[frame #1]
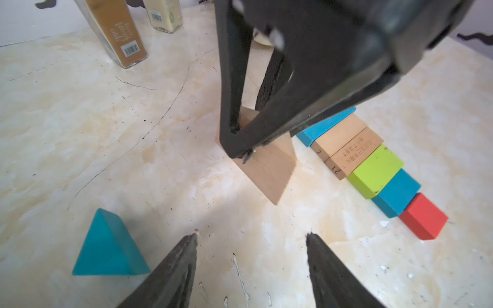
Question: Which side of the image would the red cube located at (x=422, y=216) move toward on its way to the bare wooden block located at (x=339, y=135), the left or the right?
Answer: left

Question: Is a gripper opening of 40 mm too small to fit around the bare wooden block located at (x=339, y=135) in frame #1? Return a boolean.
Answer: false

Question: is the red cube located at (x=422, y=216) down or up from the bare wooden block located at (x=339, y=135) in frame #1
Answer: down

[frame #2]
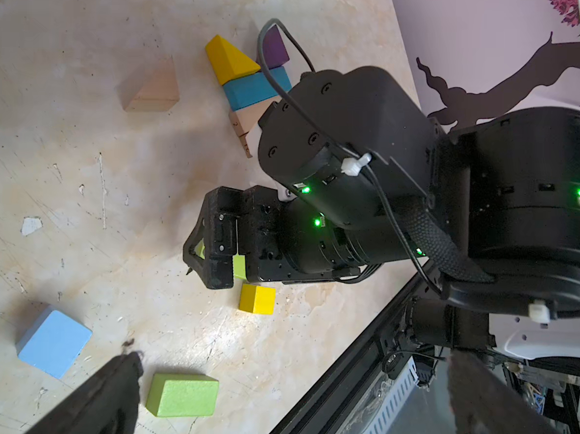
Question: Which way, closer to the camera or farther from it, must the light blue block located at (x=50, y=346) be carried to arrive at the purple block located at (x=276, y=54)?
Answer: farther

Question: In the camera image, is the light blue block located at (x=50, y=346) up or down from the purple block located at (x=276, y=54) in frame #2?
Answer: down

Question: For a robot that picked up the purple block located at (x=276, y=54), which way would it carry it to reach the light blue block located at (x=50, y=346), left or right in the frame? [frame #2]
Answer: left

